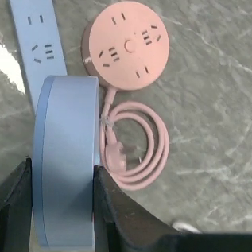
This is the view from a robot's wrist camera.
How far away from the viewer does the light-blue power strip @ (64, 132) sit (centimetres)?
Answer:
Approximately 13.1 centimetres.
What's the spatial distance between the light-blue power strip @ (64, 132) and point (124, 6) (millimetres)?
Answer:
Straight line: 265 millimetres.
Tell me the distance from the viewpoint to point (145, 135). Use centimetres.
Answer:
41.3 centimetres or so.
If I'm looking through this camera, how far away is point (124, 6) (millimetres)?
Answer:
Roughly 356 millimetres.
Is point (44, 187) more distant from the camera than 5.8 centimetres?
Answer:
yep
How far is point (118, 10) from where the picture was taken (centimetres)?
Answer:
Approximately 35.4 centimetres.
